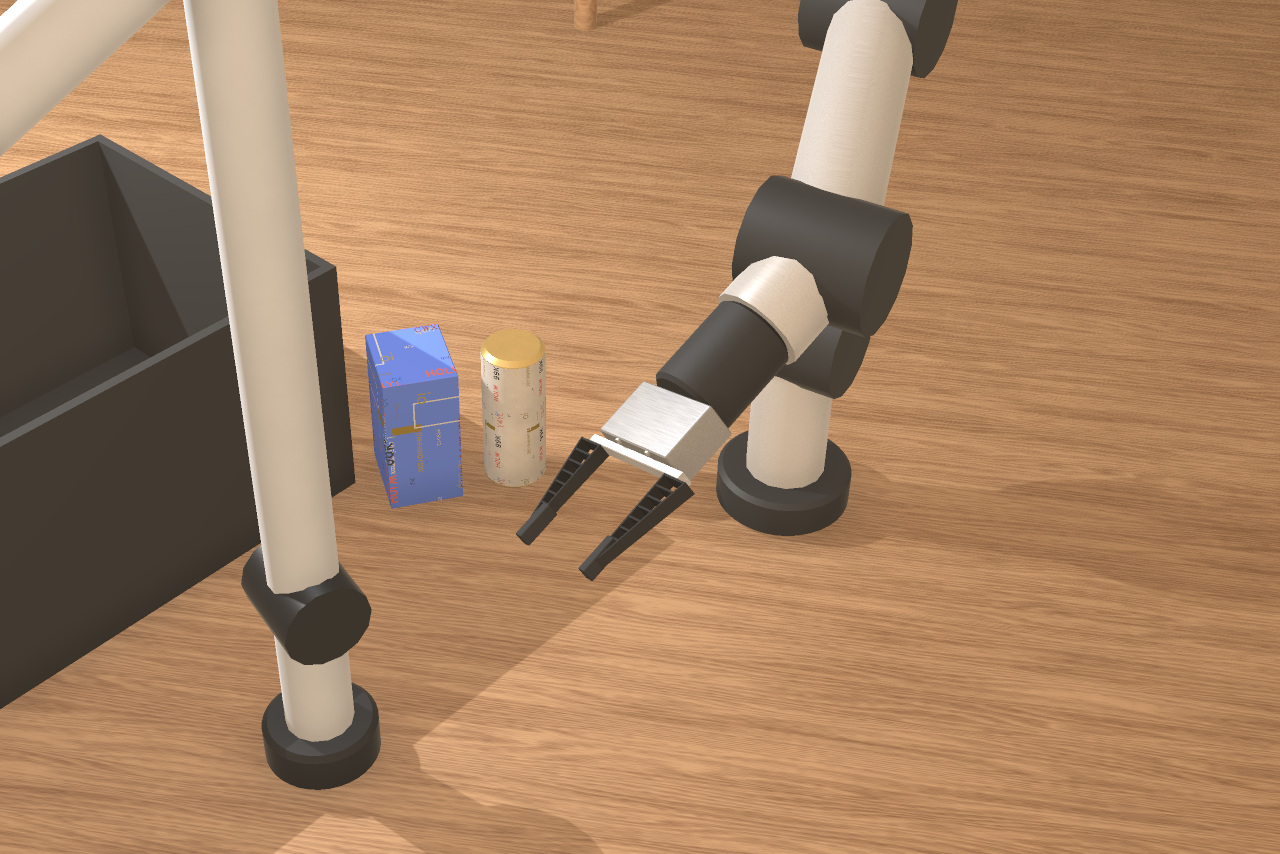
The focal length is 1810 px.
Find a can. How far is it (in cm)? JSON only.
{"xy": [514, 407], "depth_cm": 148.8}
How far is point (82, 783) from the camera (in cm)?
128.2
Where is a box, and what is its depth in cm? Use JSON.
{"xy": [415, 415], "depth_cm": 146.8}
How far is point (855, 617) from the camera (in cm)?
143.6
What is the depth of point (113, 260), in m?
1.62
